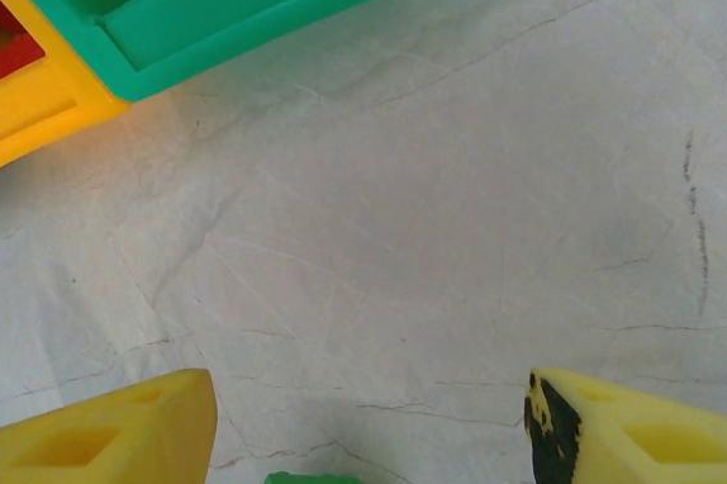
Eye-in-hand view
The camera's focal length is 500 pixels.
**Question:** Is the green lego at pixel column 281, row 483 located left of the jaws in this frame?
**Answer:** Yes.

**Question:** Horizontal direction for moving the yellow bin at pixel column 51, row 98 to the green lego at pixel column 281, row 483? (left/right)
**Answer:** right

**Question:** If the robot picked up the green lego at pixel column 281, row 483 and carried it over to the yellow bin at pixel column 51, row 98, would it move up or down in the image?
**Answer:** up

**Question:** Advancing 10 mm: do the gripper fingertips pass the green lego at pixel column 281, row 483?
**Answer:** No.

